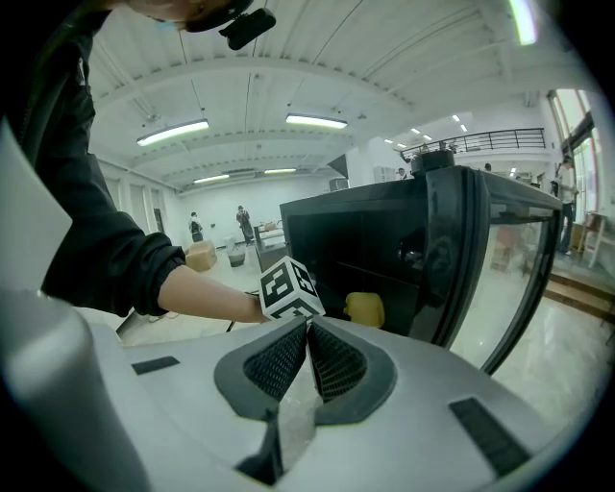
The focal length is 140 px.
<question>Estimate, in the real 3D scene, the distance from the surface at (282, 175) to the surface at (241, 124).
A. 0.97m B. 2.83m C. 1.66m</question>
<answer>B</answer>
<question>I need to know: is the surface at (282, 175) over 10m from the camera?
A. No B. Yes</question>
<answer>A</answer>
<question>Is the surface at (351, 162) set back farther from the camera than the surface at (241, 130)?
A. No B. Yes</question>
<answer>B</answer>
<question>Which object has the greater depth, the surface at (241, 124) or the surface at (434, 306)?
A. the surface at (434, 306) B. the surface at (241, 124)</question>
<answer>B</answer>
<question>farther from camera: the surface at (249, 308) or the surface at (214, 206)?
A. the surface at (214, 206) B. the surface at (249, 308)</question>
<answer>A</answer>
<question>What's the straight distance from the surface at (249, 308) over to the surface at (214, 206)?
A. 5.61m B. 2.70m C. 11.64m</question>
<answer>A</answer>
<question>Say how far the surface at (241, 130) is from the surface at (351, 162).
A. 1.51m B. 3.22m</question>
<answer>B</answer>
